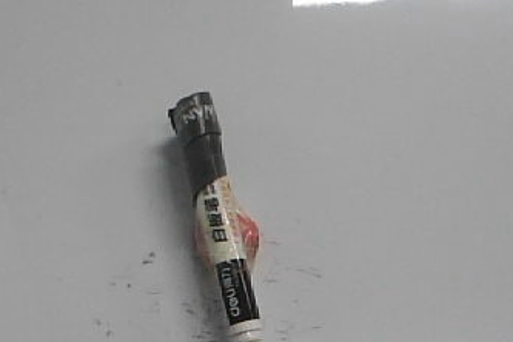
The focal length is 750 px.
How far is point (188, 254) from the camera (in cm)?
35.4
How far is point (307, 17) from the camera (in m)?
0.377
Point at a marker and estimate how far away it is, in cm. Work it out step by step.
Pixel: (224, 230)
Edge pixels: (179, 100), (261, 336)
Apparent size = sqrt((261 - 179)^2 + (336 - 100)^2) = 250 px
Actual size: about 11.2 cm
Depth = focal length * actual size / apparent size = 750 * 11.2 / 250 = 33.6 cm
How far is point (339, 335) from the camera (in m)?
0.348
